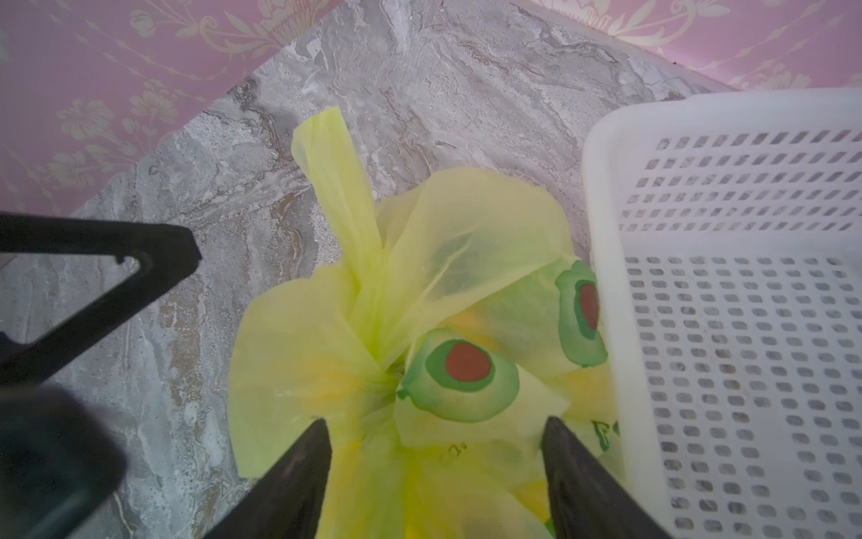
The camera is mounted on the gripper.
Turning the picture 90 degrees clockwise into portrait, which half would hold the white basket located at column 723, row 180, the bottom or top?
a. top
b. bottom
b. bottom
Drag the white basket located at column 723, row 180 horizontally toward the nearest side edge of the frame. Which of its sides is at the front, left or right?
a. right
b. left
a. right
